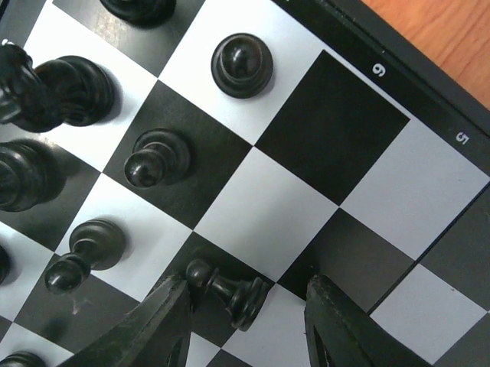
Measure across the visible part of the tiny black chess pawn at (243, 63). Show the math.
Actual size ≈ 1.6 cm
Edges: (219, 87), (264, 43)
Apparent size = √((264 − 219)² + (87 − 43)²) = 63 px
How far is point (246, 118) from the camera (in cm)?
8.3
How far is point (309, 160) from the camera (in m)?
0.086
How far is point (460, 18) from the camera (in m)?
0.091
